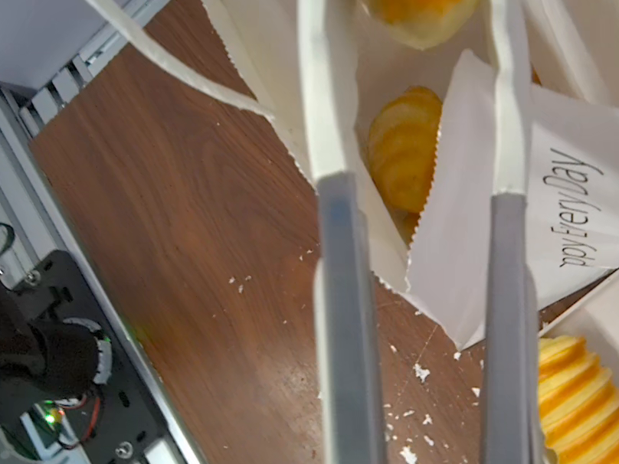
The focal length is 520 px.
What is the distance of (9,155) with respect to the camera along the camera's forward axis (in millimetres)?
598

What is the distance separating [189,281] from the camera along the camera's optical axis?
0.491 m

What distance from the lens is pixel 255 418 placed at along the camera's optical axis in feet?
1.424

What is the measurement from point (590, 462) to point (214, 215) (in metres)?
0.362

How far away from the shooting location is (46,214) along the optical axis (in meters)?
0.567

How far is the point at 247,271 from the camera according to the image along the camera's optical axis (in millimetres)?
472

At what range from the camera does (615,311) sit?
1.138 ft

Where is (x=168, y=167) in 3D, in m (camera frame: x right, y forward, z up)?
(-0.127, 0.530, 0.056)

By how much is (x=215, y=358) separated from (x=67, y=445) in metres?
0.143

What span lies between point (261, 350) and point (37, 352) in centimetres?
15.9

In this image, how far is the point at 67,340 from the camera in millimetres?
450

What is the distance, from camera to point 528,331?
0.236 feet

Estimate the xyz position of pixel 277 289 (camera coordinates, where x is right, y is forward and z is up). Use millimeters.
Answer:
(-23, 456, -47)

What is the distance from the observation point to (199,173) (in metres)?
0.515

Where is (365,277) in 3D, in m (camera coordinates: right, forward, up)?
(0.009, 0.076, -0.006)

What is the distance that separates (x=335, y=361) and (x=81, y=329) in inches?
17.66

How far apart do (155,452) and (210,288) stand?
136 millimetres

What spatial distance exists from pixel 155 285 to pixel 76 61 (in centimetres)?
27.2
